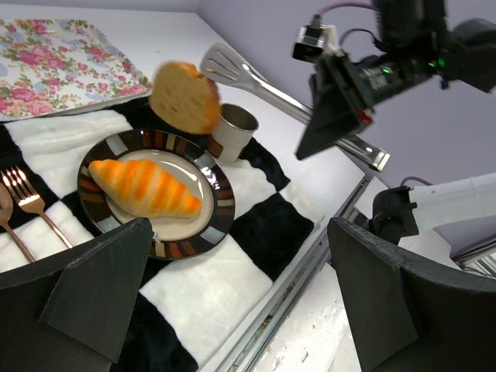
How far is the croissant at pixel (143,190) from where the picture was taken? 14.9 in or so.
Need depth of the plate at pixel (181,238) from the camera. It's roughly 16.3 in from the lens.
Is the plate at pixel (181,238) on the left or right of the gripper as seen in the photo? For the plate at pixel (181,238), it's left.
Is the croissant at pixel (143,190) left or right of the robot hand? I'm going with left.
